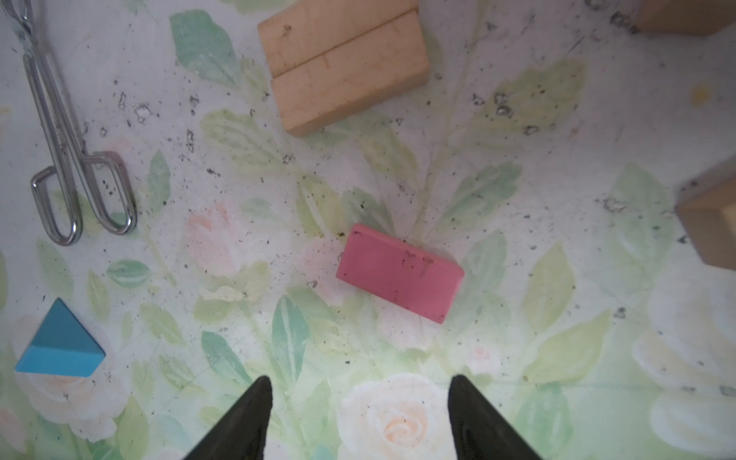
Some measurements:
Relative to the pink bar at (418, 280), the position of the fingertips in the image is lower.
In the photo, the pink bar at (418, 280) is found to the right of the gripper.
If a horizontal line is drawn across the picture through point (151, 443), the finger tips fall above it.
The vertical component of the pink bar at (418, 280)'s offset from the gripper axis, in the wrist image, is 0.014 metres up.
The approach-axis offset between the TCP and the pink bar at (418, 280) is 0.046 metres.
